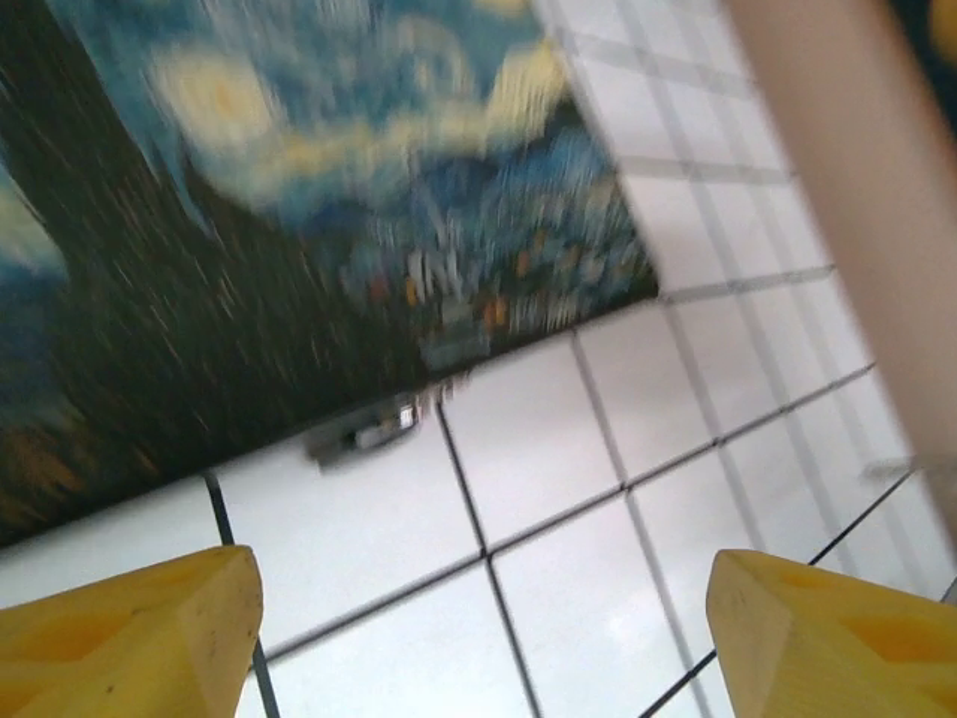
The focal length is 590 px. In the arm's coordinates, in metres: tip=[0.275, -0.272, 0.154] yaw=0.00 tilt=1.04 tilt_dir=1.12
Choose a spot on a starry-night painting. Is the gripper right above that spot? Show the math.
Starry-night painting: pixel (284, 213)
Where the gripper would land: (235, 604)
Error right in the picture ≈ -0.027 m, ignoring height (the point only appears right of the landing spot because of the viewpoint)
Error up in the picture ≈ 0.091 m
Picture right, in the arm's axes = (cos(yaw), sin(yaw)) = (cos(0.00), sin(0.00)) = (1.000, 0.000)
Picture up, in the arm's axes = (-sin(yaw), cos(yaw)) = (0.000, 1.000)
Move = error right * picture right + error up * picture up = -0.027 * (1.000, 0.000) + 0.091 * (0.000, 1.000) = (-0.027, 0.091) m
Goal = tip + move = (0.275, -0.272) + (-0.027, 0.091) = (0.248, -0.181) m
Length of the move = sqrt((-0.027)^2 + 0.091^2) = 0.095 m
Lined up (within 0.02 m)? 0.095 >= 0.02, so no
